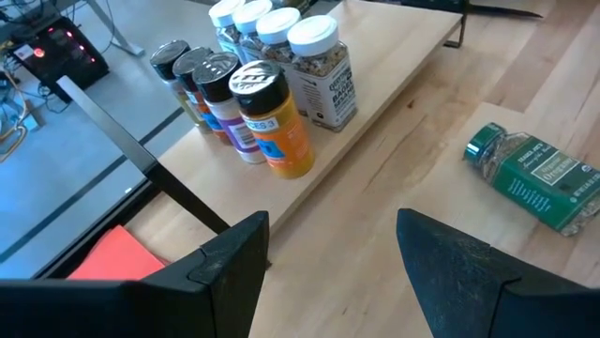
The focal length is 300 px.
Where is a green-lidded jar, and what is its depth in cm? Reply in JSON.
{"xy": [547, 181], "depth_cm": 23.9}
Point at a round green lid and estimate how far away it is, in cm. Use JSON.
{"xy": [492, 130], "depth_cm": 28.4}
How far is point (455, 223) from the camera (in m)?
0.282
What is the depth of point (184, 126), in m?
1.836
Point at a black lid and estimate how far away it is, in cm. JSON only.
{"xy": [259, 88], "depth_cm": 22.5}
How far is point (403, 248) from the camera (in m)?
0.100
